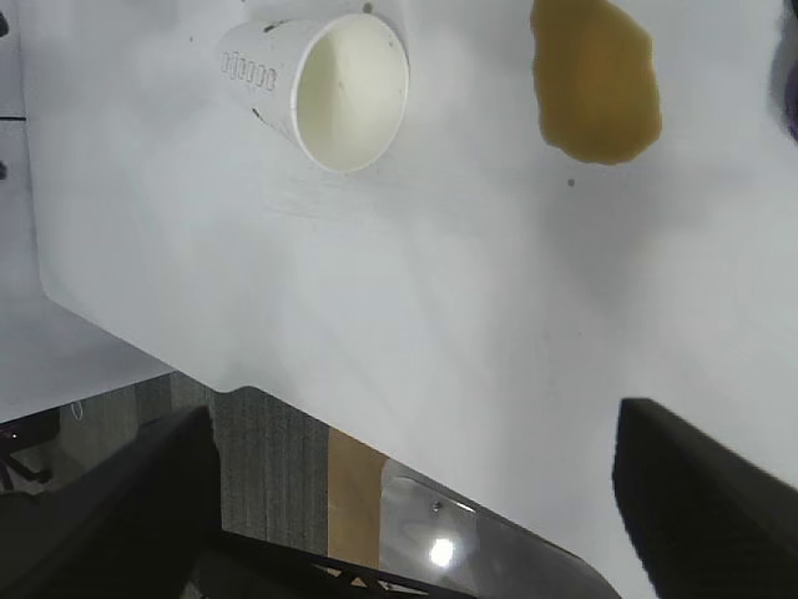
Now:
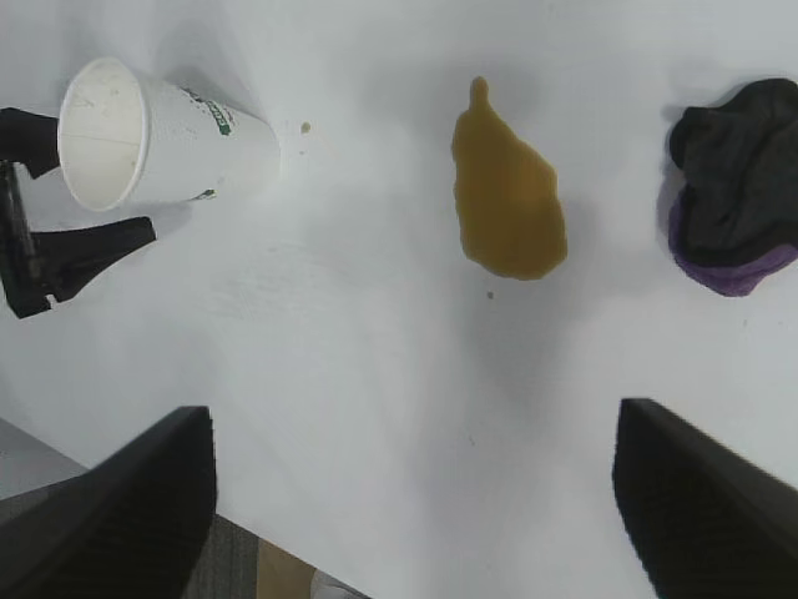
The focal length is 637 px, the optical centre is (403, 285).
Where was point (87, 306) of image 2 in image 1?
[156, 210]
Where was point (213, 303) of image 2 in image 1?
[279, 204]
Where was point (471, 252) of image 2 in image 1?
[551, 137]
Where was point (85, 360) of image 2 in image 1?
[158, 263]
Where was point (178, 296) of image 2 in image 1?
[244, 197]
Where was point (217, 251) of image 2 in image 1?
[280, 149]
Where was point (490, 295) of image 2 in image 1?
[571, 182]
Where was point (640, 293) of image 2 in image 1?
[745, 173]
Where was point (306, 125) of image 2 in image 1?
[368, 5]
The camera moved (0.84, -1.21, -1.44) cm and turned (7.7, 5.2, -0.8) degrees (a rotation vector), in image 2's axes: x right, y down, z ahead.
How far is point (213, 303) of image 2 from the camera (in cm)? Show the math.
Match in image 1: (279, 204)
Lens distortion: small
With the camera's turn undone = (279, 204) rotated by (-7.7, -5.2, 0.8) degrees = (220, 287)
Disparity in y = 287 − 303 = -16 px
Pixels from centre = 287 − 285 = 2 px
Depth = (focal length × move down − pixels from centre × move ahead) ÷ disparity = (637 × (-1.21) − 2 × (-1.44)) ÷ (-16) = (-770.77 − (-2.88)) ÷ (-16) = -767.89 ÷ (-16) = 48.0 cm
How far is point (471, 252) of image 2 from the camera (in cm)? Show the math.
Match in image 1: (551, 137)
Lens distortion: small
With the camera's turn undone = (551, 137) rotated by (-7.7, -5.2, 0.8) degrees = (490, 228)
Disparity in y = 228 − 252 = -24 px
Pixels from centre = 228 − 285 = -57 px
Depth = (focal length × move down − pixels from centre × move ahead) ÷ disparity = (637 × (-1.21) − (-57) × (-1.44)) ÷ (-24) = (-770.77 − 82.08) ÷ (-24) = -852.85 ÷ (-24) = 35.5 cm
